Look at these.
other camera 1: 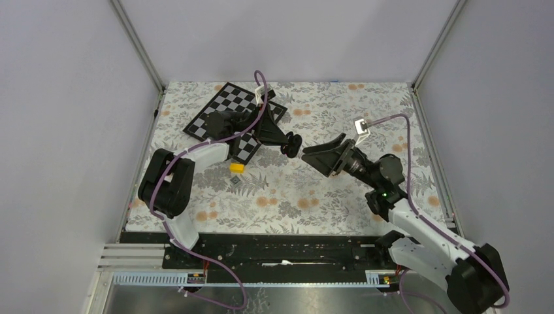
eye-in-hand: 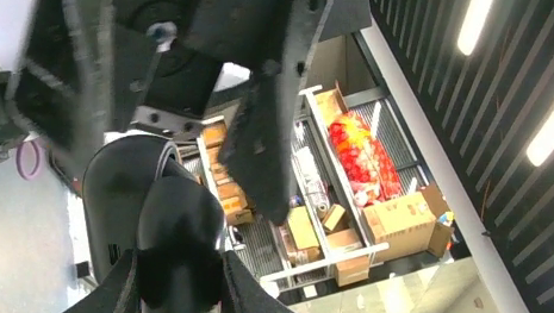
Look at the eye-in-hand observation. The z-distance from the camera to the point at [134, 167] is 0.14 meters.
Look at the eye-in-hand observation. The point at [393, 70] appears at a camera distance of 4.90 meters.
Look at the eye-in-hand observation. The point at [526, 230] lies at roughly 4.09 meters from the camera.
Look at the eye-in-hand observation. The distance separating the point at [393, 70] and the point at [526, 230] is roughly 1.74 meters.
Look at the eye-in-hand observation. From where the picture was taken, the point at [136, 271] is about 0.12 meters away.
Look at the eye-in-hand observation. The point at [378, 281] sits 4.32 meters from the camera.
